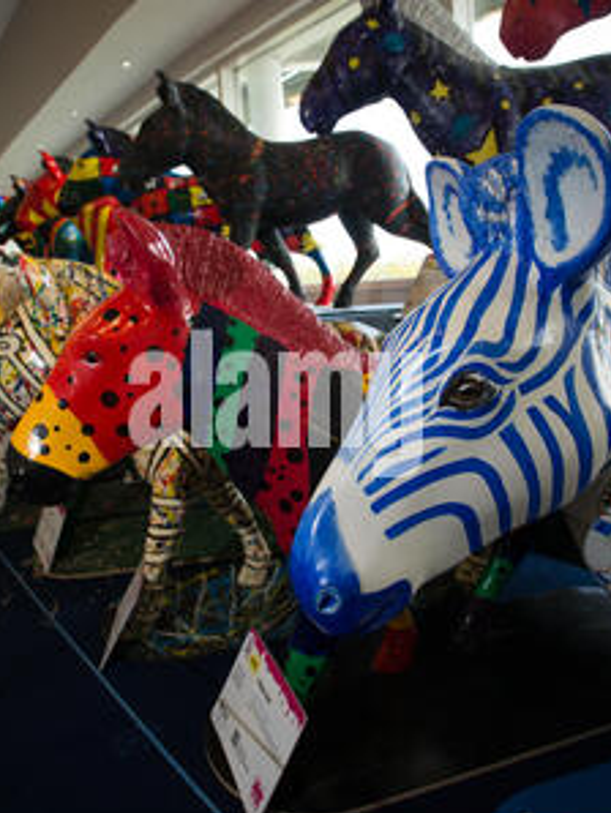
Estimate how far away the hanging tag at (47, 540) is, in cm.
166.6
